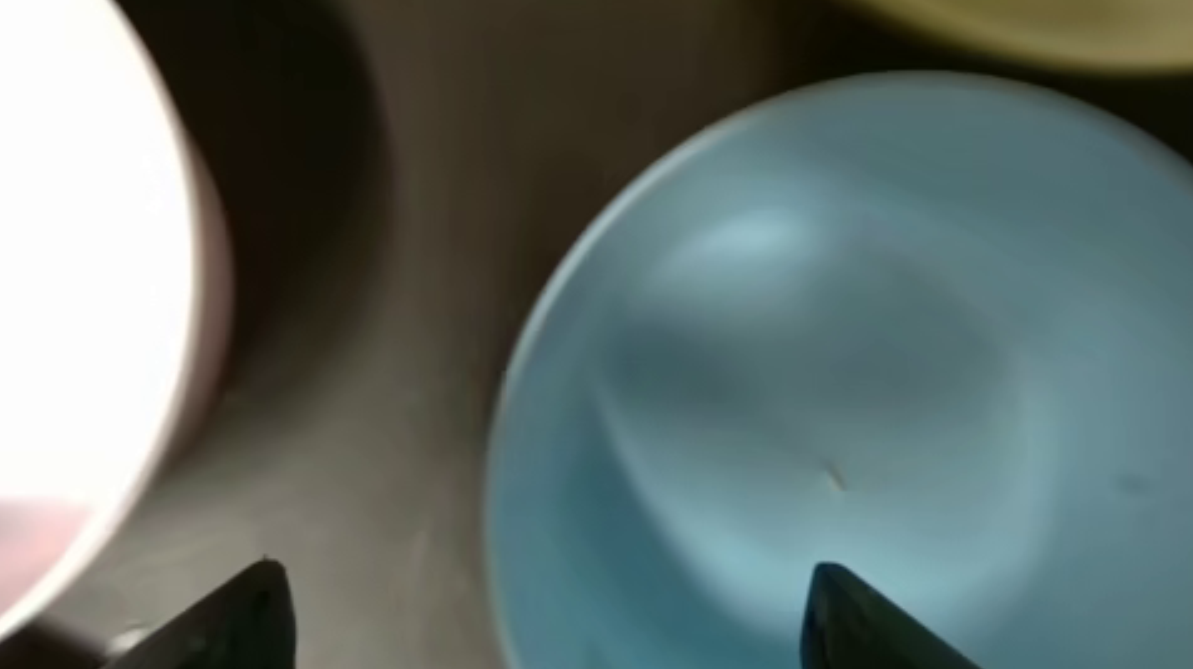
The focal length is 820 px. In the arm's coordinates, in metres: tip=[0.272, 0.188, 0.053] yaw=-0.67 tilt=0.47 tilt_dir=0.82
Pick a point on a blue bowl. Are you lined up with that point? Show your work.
Blue bowl: at (923, 354)
Spot straight below the gripper: (528, 546)
Offset right in the image ≈ 0.074 m
Offset up in the image ≈ 0.034 m
Image right, in the arm's axes = (cos(yaw), sin(yaw)) = (cos(-0.67), sin(-0.67)) = (0.784, -0.621)
Image up, in the arm's axes = (-sin(yaw), cos(yaw)) = (0.621, 0.784)
Move = offset right × image right + offset up × image up = 0.074 × (0.784, -0.621) + 0.034 × (0.621, 0.784) = (0.079, -0.019) m
Goal = tip + move = (0.272, 0.188) + (0.079, -0.019) = (0.351, 0.169) m
Length of the move = √(0.079² + (-0.019)²) = 0.081 m
Lined up (within 0.02 m)? 0.081 ≥ 0.02, so no
